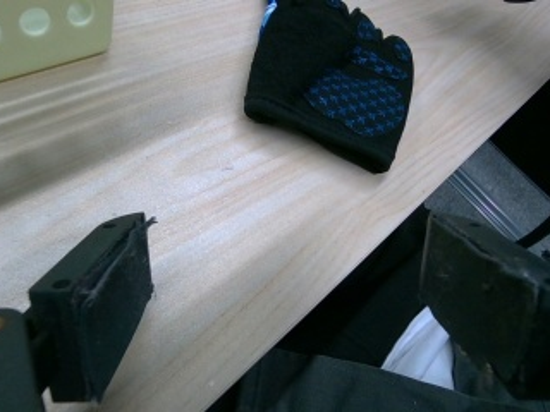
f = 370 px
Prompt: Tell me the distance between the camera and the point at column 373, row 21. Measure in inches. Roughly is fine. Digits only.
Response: 9

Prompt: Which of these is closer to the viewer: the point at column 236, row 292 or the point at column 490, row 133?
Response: point at column 236, row 292

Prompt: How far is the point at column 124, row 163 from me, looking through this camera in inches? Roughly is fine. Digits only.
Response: 5

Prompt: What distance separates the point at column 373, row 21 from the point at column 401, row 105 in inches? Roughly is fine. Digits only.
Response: 4

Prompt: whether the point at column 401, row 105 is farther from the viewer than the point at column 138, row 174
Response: Yes

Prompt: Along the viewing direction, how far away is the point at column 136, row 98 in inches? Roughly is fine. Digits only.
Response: 6

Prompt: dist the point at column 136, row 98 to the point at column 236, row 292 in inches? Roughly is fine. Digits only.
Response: 3

